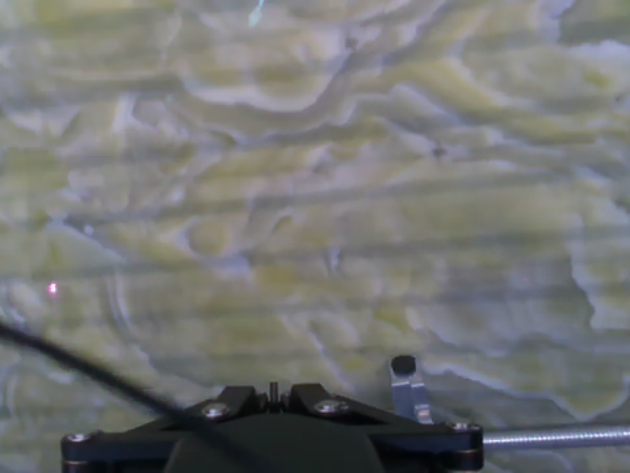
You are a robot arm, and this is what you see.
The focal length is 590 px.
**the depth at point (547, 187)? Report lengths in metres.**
Around 0.353 metres

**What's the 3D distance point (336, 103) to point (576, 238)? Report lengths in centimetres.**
Around 16.6 centimetres

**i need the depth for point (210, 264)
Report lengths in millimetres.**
Around 391 millimetres

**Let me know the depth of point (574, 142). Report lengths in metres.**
Around 0.340 metres

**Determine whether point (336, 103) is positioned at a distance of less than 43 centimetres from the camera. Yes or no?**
Yes

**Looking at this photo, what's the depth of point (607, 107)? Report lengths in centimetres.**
Around 33.0 centimetres

